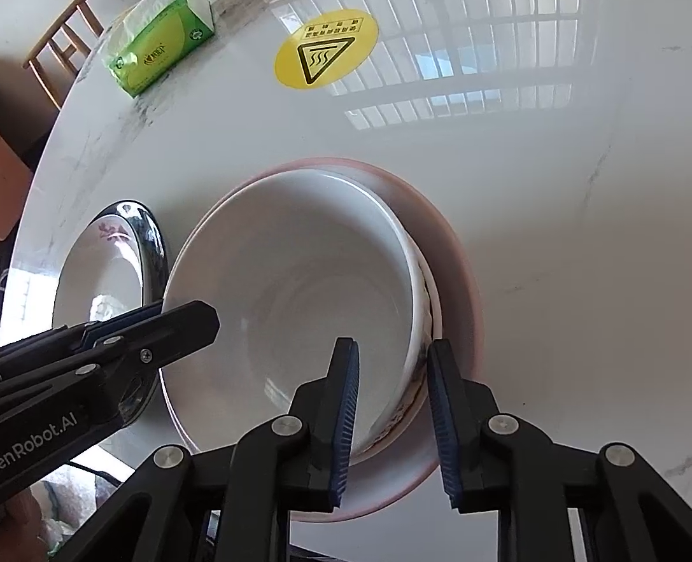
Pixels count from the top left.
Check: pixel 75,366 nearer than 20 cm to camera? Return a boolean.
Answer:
True
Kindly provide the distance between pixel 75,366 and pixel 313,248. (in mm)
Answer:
Roughly 105 mm.
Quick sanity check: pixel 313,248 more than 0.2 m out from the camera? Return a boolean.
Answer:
False
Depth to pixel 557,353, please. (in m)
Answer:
Roughly 0.179 m.
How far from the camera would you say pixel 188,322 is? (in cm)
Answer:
Roughly 14.5 cm.
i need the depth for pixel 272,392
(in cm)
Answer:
Roughly 16.8 cm.
